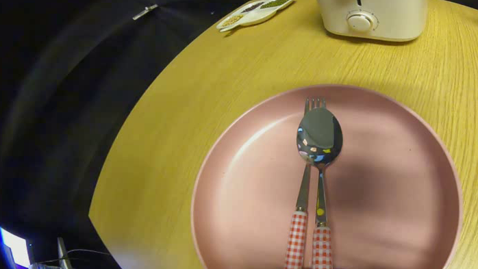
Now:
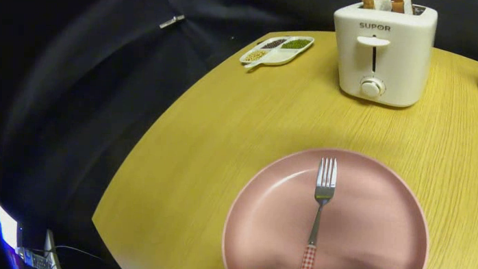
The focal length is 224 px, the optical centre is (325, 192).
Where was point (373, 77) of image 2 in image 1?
[360, 10]
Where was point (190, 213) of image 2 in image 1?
[167, 189]
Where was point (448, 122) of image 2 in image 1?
[459, 57]
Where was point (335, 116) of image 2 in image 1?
[324, 57]
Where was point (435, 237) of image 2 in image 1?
[466, 192]
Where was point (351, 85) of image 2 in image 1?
[337, 24]
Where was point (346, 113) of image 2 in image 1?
[336, 53]
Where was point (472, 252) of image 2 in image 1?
out of view
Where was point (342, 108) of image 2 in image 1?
[331, 48]
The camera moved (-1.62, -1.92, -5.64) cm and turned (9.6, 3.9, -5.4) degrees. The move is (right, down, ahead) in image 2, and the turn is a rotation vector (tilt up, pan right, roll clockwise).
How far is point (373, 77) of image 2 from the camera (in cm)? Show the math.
In image 1: (360, 10)
Lens distortion: too large to triangulate
Depth ≈ 25.6 cm
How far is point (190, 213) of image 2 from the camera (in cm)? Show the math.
In image 1: (167, 189)
Lens distortion: too large to triangulate
Depth ≈ 24.8 cm
